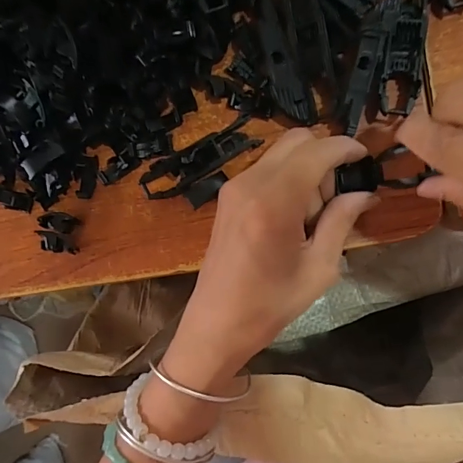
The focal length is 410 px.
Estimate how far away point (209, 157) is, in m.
0.221
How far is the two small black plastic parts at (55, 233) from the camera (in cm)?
25.1
